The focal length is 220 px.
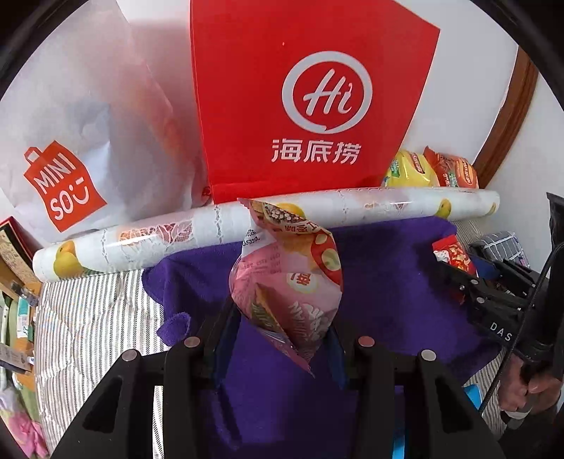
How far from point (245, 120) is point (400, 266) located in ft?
0.750

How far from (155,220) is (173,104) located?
0.155 metres

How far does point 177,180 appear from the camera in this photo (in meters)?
0.207

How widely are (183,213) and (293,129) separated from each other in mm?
128

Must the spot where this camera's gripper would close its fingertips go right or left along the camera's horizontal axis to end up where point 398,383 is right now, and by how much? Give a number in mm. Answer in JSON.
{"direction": "right", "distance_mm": 46}

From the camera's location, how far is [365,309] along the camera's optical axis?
0.200m

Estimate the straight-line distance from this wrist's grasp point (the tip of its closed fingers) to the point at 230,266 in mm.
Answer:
79

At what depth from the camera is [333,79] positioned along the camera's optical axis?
13.8 cm

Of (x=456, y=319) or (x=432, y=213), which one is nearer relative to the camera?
(x=456, y=319)

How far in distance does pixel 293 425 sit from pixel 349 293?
0.457 feet

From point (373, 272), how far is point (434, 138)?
368 millimetres

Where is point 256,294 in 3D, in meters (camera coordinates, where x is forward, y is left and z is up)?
(0.080, 0.008, -0.019)

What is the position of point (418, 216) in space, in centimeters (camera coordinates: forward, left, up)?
(23.9, -18.4, 3.7)

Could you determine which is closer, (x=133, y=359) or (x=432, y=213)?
(x=133, y=359)

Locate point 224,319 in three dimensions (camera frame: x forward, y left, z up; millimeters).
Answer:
(88, 24, -32)

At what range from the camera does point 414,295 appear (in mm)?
210

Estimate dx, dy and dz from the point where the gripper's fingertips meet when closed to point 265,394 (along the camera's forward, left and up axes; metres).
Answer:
(0.019, 0.011, -0.090)

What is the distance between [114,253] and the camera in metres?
0.166

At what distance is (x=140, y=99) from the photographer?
12.7 centimetres

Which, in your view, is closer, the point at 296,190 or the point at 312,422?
the point at 312,422

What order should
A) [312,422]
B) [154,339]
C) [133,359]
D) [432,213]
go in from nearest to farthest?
1. [133,359]
2. [312,422]
3. [154,339]
4. [432,213]

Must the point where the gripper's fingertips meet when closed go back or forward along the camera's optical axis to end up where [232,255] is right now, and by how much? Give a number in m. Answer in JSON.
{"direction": "forward", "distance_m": 0.064}

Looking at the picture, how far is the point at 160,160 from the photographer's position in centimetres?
17.4

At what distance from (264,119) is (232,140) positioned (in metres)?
0.036

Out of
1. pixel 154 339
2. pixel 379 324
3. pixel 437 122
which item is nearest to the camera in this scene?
pixel 154 339

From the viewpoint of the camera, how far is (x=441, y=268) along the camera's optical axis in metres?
0.155

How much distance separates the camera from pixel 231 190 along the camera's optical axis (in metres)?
0.229
